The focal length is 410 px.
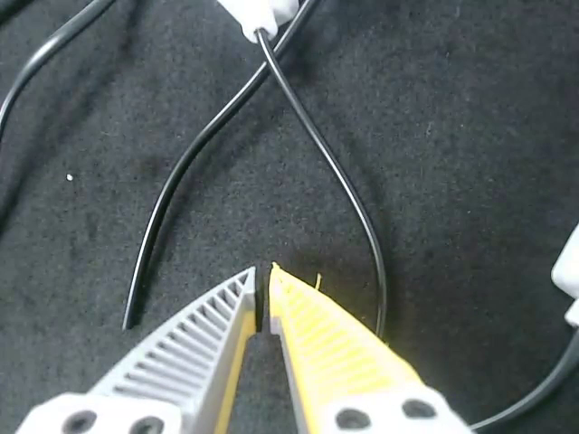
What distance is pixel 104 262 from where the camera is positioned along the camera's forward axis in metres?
0.145

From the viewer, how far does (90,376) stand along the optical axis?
0.469 feet

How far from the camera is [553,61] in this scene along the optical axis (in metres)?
0.131

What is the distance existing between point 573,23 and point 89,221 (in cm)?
17.6

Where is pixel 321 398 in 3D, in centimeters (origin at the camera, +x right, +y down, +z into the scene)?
(0.8, 3.6, 8.0)

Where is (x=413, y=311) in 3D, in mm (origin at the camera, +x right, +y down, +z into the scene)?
(42, 31, 130)

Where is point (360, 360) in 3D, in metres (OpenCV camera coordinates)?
(0.017, 0.032, 0.089)

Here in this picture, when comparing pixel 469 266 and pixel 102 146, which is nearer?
pixel 469 266

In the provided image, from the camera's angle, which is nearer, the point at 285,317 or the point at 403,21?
the point at 285,317

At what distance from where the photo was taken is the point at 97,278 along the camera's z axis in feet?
0.477

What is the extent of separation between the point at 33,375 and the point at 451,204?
155 mm

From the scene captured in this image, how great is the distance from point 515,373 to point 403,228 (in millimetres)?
54

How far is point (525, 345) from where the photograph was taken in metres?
0.125

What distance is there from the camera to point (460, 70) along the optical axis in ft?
0.440

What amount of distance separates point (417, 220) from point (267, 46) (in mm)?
72

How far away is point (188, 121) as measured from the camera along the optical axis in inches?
5.72

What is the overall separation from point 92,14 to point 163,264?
9.7 centimetres

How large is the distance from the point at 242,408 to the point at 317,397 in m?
0.064

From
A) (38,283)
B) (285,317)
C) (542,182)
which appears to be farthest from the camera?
(38,283)

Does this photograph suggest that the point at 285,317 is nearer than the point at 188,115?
Yes

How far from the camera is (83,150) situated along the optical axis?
0.150 metres

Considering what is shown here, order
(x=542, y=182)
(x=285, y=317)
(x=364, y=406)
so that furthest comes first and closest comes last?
(x=542, y=182)
(x=285, y=317)
(x=364, y=406)

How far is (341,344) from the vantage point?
0.094m
